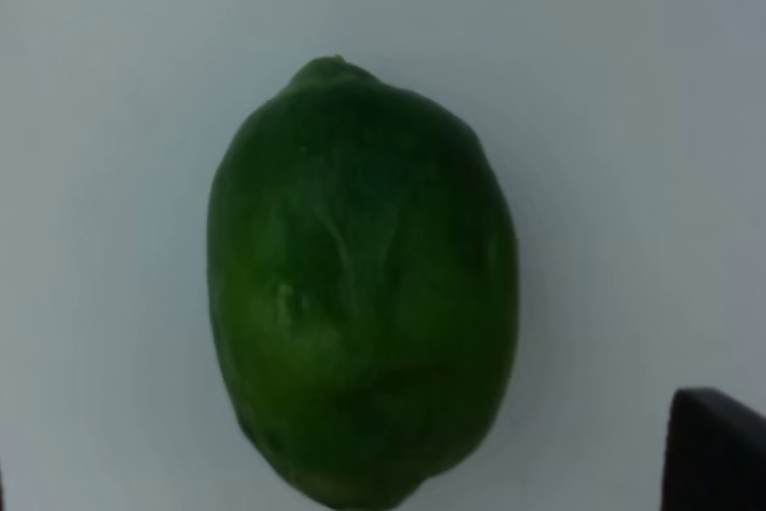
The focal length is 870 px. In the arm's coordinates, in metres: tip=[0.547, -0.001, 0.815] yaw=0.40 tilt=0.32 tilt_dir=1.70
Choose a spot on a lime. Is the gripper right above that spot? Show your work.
Lime: at (364, 281)
Spot straight below the gripper: (314, 390)
Offset right in the picture ≈ 0.009 m
Offset up in the picture ≈ 0.018 m
Picture right, in the arm's axes = (cos(yaw), sin(yaw)) = (cos(0.40), sin(0.40)) = (0.921, 0.389)
Picture up, in the arm's axes = (-sin(yaw), cos(yaw)) = (-0.389, 0.921)
Move = offset right * picture right + offset up * picture up = 0.009 * (0.921, 0.389) + 0.018 * (-0.389, 0.921) = (0.001, 0.020) m
Target = tip + move = (0.547, -0.001) + (0.001, 0.020) = (0.548, 0.019) m
Length of the move = sqrt(0.001^2 + 0.020^2) = 0.02002 m
Lined up (within 0.02 m)? 0.02002 >= 0.02, so no
